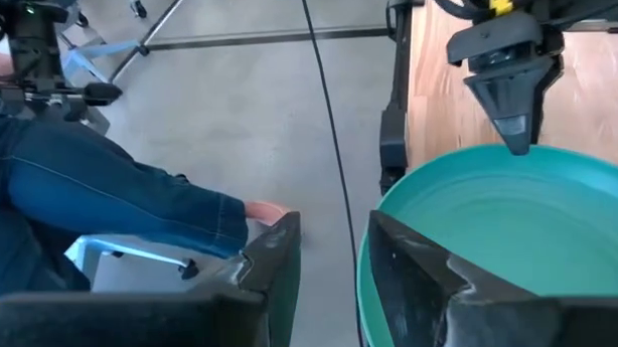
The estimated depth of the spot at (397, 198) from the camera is 29.0 centimeters.
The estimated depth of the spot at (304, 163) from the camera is 133.0 centimeters.
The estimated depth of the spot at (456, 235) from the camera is 28.7 centimeters.
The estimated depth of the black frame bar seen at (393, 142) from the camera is 31.3 centimeters.
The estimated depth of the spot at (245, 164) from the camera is 138.8 centimeters.
